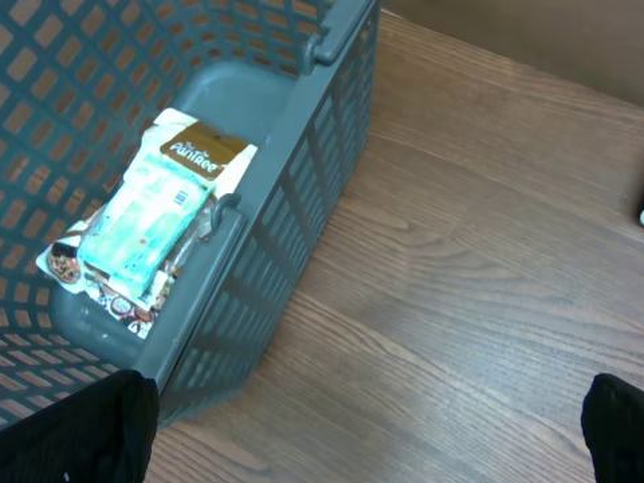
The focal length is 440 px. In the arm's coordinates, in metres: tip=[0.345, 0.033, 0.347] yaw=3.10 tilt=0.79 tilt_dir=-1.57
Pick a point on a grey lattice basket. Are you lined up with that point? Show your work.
Grey lattice basket: at (59, 73)
Where the gripper would land, going straight down: (372, 392)
Gap right in the image: about -0.270 m
Gap up in the image: about 0.260 m
Image right, in the arm's axes = (cos(yaw), sin(yaw)) = (cos(3.10), sin(3.10)) = (-0.999, 0.042)
Image up, in the arm's axes = (-sin(yaw), cos(yaw)) = (-0.042, -0.999)
Move = gap right * image right + gap up * image up = -0.270 * (-0.999, 0.042) + 0.260 * (-0.042, -0.999) = (0.259, -0.271) m
Target = tip + move = (0.345, 0.033) + (0.259, -0.271) = (0.604, -0.238) m
Length of the move = sqrt(0.259^2 + (-0.271)^2) = 0.375 m
Lined up (within 0.02 m)? 0.375 >= 0.02, so no
